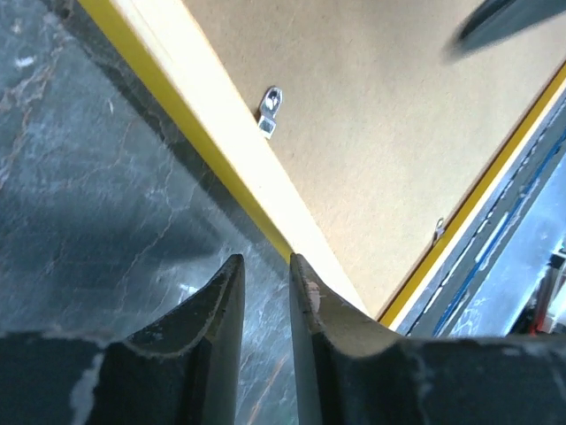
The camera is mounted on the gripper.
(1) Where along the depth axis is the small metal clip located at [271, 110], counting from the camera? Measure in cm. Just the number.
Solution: 13.5
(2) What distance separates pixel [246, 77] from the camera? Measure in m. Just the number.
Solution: 0.124
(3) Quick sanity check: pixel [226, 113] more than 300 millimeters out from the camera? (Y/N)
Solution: N.
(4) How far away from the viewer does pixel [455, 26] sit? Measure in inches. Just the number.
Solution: 7.8
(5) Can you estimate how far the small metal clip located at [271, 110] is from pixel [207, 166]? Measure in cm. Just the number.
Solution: 3.0
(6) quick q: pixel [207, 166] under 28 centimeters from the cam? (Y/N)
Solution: Y.
